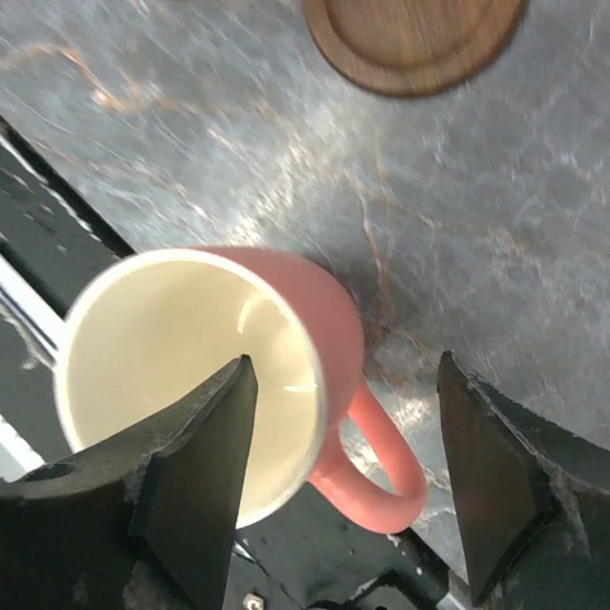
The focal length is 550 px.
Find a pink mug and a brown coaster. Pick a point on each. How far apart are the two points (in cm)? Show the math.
Pink mug: at (229, 314), depth ≈ 19.1 cm
Brown coaster: at (408, 47), depth ≈ 21.9 cm
Difference across the image ≈ 12.5 cm
Depth difference = 21.9 − 19.1 = 2.8 cm
Distance = √(difference across the image² + depth difference²) = √(12.5² + 2.8²) = 12.8 cm
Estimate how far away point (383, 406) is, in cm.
24.7
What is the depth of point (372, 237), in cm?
23.9
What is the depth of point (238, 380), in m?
0.128
